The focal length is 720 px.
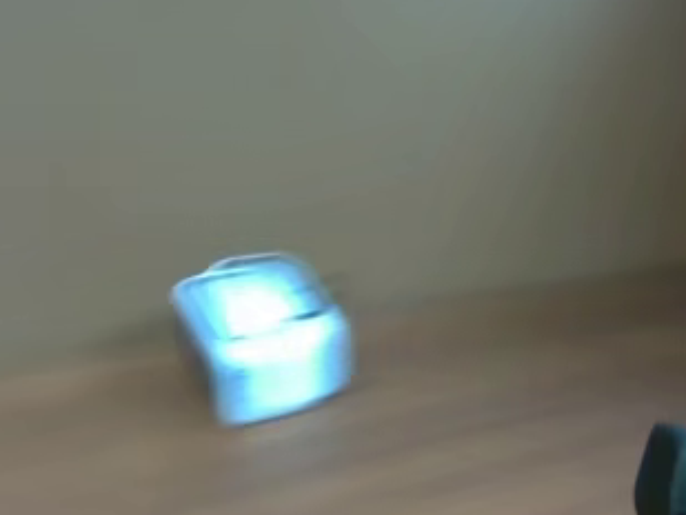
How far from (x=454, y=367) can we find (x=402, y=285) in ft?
0.515

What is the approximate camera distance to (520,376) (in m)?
0.678

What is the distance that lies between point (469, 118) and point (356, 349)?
0.289 metres

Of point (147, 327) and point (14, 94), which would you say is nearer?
point (14, 94)

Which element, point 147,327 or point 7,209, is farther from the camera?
point 147,327

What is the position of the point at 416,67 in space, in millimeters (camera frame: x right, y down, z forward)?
(75, -198, 747)

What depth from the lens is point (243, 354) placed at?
556 mm

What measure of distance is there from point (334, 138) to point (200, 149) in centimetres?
14.1

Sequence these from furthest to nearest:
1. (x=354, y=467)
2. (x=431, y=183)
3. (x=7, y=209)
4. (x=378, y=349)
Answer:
(x=431, y=183) > (x=378, y=349) > (x=7, y=209) > (x=354, y=467)

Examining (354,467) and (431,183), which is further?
(431,183)

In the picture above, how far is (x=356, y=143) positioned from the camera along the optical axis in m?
0.735

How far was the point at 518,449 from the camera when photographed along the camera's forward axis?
1.839 ft

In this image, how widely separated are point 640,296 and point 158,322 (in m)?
0.573

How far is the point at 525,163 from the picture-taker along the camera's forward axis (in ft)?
2.842

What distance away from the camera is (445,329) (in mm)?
766

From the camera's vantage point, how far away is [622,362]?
0.718 meters

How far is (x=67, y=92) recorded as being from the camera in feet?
1.881

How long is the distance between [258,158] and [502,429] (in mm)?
322

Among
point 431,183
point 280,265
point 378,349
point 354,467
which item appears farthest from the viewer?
point 431,183

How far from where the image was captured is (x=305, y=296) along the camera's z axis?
62.0 cm

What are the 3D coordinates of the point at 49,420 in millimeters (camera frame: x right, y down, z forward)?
(-228, 127, 552)

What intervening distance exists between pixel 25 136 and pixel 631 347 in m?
0.608

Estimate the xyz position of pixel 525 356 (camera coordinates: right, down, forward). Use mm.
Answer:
(174, 94, 720)
